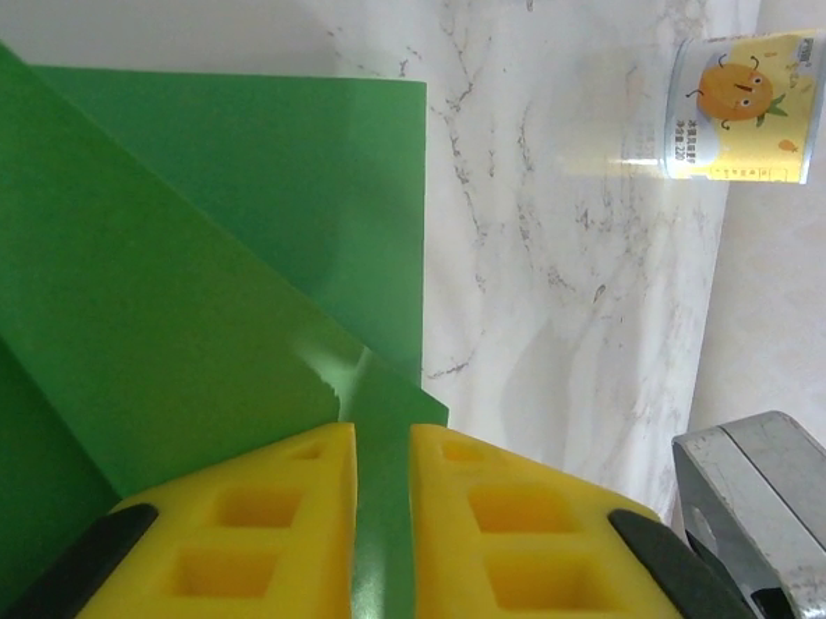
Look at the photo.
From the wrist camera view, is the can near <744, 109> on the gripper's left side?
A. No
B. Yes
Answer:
A
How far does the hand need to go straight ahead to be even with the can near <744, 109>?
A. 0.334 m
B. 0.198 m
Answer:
B
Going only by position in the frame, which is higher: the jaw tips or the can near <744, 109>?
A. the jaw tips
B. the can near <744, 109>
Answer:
B
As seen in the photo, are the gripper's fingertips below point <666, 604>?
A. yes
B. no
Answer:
B
